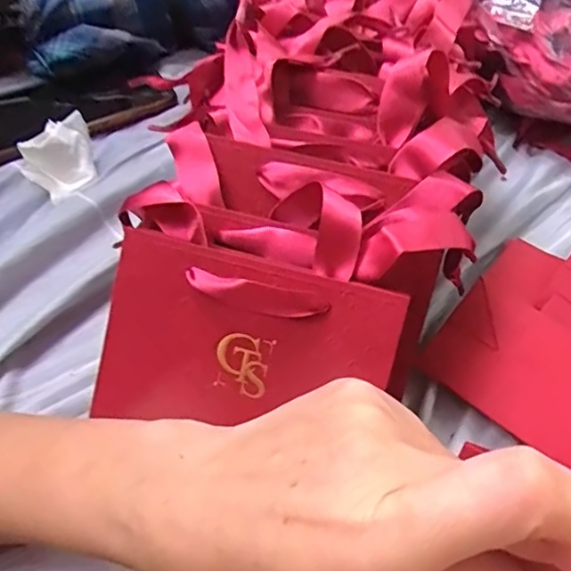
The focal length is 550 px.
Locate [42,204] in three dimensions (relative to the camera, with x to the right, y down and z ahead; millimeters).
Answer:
(-172, -57, 397)

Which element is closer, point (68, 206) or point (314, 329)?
point (314, 329)

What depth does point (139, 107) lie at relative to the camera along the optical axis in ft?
1.486

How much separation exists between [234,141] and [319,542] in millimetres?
218

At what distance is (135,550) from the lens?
168mm

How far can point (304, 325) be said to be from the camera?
0.260 meters

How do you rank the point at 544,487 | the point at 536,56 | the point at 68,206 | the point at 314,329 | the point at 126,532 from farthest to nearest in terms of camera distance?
the point at 536,56
the point at 68,206
the point at 314,329
the point at 126,532
the point at 544,487

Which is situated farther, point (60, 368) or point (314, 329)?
point (60, 368)

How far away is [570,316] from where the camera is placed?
0.321 meters

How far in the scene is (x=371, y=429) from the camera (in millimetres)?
148

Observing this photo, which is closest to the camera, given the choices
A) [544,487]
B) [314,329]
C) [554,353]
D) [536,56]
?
[544,487]

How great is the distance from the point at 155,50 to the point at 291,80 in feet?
0.743

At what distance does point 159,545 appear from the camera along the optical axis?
16.2 centimetres

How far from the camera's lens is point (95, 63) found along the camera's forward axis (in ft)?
1.583

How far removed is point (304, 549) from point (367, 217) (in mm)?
177

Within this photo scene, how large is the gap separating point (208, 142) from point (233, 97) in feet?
0.109

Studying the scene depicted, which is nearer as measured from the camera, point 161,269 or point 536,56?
point 161,269

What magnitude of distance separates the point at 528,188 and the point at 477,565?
352 mm

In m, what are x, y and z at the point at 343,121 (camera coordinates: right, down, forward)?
(0.035, -0.097, 0.329)

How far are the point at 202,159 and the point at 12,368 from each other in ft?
0.529

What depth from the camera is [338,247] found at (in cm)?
25.5

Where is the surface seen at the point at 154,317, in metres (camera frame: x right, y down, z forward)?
(-0.064, 0.016, 0.273)

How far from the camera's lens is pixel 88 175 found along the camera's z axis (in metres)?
0.401
